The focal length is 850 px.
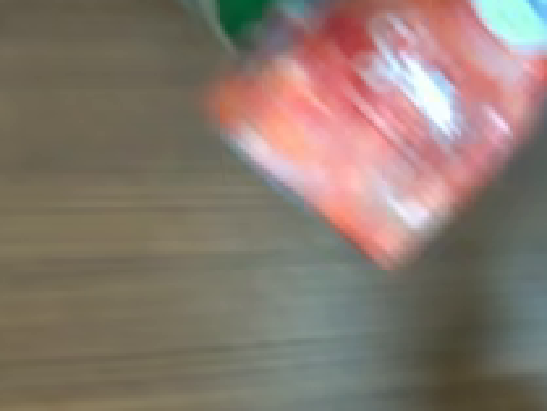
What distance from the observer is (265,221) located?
310 millimetres

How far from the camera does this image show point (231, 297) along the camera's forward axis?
0.323m

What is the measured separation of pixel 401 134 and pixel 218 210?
14.0cm

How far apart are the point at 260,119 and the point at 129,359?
0.183 metres

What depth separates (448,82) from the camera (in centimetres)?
16.6

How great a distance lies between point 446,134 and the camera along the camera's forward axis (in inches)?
6.80

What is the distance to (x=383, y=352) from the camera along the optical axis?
14.54 inches

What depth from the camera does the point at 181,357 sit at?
329 millimetres

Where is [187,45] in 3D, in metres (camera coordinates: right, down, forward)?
(-0.027, -0.050, 0.266)

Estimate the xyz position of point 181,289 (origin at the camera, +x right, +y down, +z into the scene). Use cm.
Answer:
(-3.4, 3.1, 31.2)

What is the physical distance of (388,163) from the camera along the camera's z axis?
0.171 meters

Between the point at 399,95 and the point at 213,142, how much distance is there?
13.0cm

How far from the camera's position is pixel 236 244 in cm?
31.1

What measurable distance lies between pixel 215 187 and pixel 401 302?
4.23 inches

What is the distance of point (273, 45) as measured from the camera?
16.3 cm

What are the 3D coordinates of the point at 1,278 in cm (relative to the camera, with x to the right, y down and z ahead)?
(-9.2, 2.5, 28.2)

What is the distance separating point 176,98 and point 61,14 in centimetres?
4.6

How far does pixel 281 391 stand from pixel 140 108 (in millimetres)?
148
